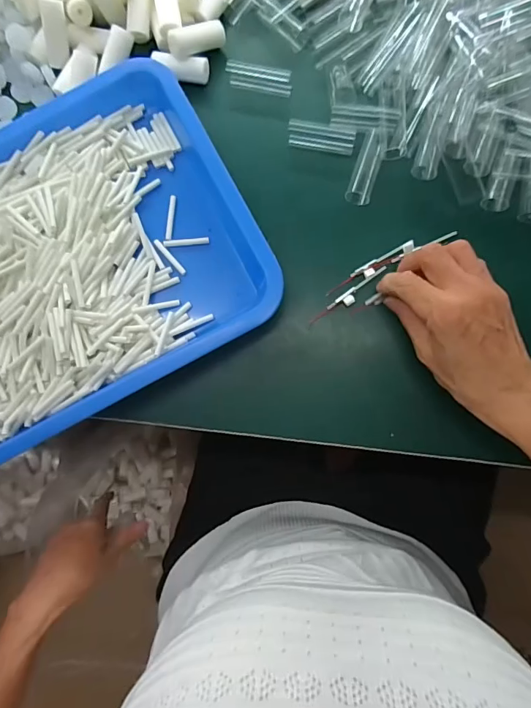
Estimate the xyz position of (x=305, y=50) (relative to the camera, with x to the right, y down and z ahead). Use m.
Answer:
(0.036, -0.276, 0.385)

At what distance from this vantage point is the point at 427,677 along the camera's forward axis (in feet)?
0.74

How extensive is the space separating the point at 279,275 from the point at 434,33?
9.15 inches

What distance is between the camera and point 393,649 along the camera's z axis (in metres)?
0.24

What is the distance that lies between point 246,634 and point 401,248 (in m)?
0.30

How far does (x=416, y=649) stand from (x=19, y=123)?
0.50m

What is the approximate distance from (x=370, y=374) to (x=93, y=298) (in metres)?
0.24

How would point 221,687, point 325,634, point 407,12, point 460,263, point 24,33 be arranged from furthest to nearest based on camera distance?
point 24,33, point 407,12, point 460,263, point 325,634, point 221,687

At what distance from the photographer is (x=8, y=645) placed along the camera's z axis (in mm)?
362

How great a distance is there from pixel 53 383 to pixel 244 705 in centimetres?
26.2

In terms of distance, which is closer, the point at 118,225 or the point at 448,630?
the point at 448,630

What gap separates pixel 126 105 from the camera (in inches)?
15.17

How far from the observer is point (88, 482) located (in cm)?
89.1

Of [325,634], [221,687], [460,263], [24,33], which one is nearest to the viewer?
[221,687]

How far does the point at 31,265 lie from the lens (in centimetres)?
35.1

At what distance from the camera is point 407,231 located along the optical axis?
36.3 cm

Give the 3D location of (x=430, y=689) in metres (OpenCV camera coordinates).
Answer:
(0.086, 0.175, 0.221)

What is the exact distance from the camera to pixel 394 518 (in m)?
0.54

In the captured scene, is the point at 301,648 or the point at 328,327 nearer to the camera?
the point at 301,648

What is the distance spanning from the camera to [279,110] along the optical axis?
15.24 inches

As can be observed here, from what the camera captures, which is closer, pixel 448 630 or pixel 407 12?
pixel 448 630

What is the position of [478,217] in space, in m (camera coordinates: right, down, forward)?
(0.180, -0.115, 0.358)

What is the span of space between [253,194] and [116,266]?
139 millimetres
